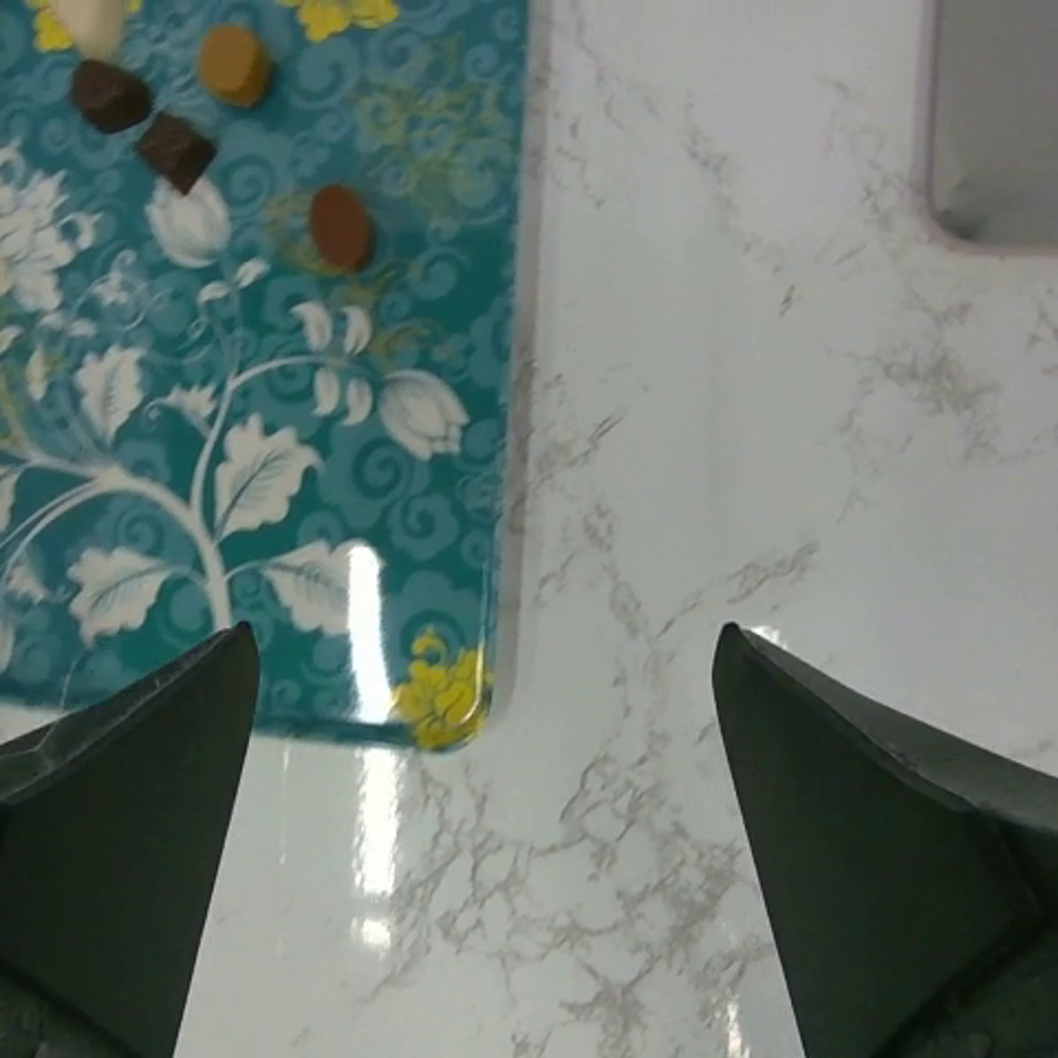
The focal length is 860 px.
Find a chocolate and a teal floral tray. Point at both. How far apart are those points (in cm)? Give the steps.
Chocolate: pixel (170, 144), depth ≈ 37.0 cm
Teal floral tray: pixel (210, 430), depth ≈ 38.2 cm
Difference across the image ≈ 12.4 cm
Depth difference = 38.2 - 37.0 = 1.2 cm
Distance = √(difference across the image² + depth difference²) = √(12.4² + 1.2²) = 12.5 cm
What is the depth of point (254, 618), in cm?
37.7
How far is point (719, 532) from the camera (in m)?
0.343
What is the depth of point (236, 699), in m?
0.140
